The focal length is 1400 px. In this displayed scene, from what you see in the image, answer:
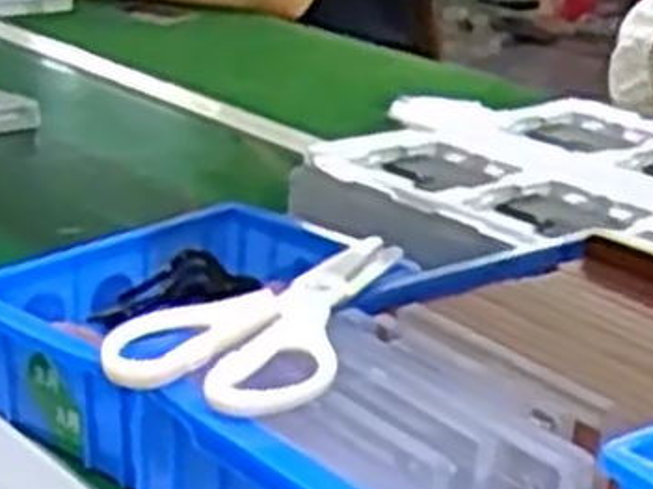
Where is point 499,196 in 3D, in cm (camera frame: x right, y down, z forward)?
(10.6, -3.0, 89.0)

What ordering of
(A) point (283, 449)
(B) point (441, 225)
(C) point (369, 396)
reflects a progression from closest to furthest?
(A) point (283, 449) < (C) point (369, 396) < (B) point (441, 225)

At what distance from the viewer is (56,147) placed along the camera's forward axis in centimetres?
121.9

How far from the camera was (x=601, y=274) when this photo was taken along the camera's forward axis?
690 mm

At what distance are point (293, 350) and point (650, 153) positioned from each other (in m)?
0.515

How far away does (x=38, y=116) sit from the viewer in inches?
46.90

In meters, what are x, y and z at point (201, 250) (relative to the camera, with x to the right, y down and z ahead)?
(-0.067, 0.003, 0.756)

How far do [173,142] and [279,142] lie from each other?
0.092m

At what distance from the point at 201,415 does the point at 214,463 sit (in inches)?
0.71

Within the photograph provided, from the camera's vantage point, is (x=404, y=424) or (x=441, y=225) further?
(x=441, y=225)

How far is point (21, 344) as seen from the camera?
2.054 feet

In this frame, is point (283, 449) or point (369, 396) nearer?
point (283, 449)

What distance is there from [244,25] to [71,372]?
3.777 ft

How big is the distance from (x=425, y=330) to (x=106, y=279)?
0.210 m

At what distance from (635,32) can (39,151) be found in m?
0.538

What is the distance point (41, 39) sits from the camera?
163.5 cm

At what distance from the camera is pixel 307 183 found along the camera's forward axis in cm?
90.8

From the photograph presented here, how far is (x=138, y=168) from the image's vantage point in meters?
1.160

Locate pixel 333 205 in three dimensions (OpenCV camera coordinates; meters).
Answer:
(0.004, -0.024, 0.884)

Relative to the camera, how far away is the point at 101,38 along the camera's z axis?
172.0 centimetres

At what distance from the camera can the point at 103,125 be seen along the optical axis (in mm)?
1234

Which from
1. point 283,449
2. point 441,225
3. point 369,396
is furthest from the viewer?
point 441,225
